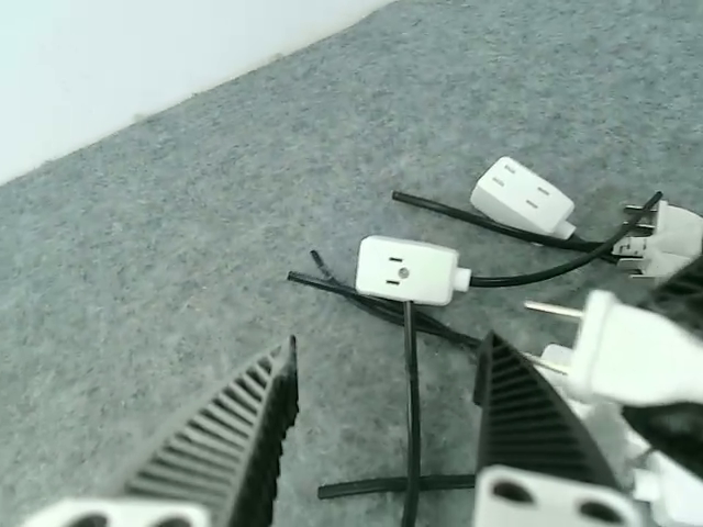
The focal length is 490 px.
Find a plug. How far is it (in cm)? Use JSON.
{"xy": [511, 194], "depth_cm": 27.1}
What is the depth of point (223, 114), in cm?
37.7
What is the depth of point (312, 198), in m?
0.316
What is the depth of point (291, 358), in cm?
10.8
